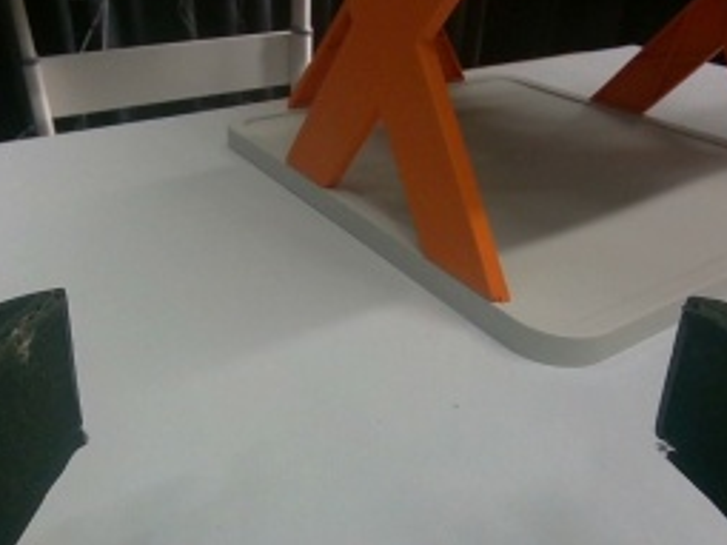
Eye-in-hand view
[INFO] excess range of the spot at pixel [175, 309] relative to the spot at pixel [540, 512] (m): 0.06
[INFO] camera depth of the spot at pixel [514, 164] (m): 0.33
[INFO] distance camera to the spot at pixel [186, 286] (m): 0.23
[INFO] the spot at pixel [192, 87] camera range (m): 1.70
[INFO] the spot at pixel [249, 380]/the spot at pixel [360, 204] farther from lens: spot at pixel [360, 204]
